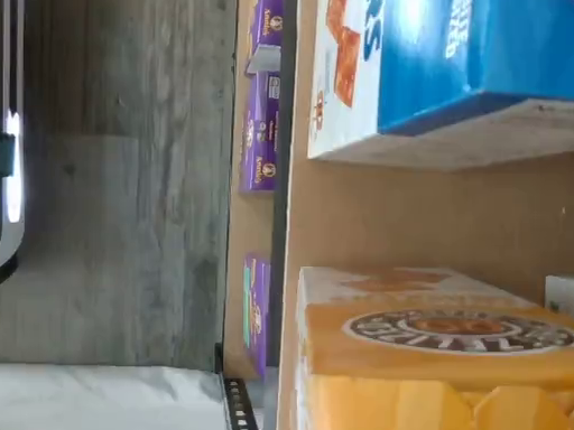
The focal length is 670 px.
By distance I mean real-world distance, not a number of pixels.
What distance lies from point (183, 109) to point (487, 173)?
2.532ft

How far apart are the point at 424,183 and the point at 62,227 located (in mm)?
805

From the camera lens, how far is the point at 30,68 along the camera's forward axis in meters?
1.03

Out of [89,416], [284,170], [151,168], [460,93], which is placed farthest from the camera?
[151,168]

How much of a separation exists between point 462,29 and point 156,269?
95.4cm

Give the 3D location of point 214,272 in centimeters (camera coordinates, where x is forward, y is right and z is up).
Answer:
(107.0, -11.3, -9.1)

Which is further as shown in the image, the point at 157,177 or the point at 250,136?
the point at 157,177

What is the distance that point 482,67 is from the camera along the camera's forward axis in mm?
128

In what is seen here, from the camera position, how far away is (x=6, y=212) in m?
0.71

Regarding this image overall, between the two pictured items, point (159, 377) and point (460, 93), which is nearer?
point (460, 93)

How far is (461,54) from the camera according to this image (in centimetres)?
14.0

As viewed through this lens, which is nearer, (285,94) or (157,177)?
(285,94)

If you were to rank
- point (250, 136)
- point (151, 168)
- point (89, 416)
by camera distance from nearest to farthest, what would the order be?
point (250, 136)
point (89, 416)
point (151, 168)

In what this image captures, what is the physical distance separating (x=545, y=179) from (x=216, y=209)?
0.76m

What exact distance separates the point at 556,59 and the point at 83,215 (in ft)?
3.23

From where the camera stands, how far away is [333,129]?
27.3 centimetres

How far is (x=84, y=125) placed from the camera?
1.04 m

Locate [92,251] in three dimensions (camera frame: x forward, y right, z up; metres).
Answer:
(1.044, -0.293, -0.055)

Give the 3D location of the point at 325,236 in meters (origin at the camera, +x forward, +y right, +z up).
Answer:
(0.335, 0.019, -0.011)

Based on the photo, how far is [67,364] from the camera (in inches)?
40.85

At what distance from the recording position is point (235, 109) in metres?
1.01

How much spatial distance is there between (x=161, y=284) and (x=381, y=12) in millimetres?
898

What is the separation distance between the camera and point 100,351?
3.432ft
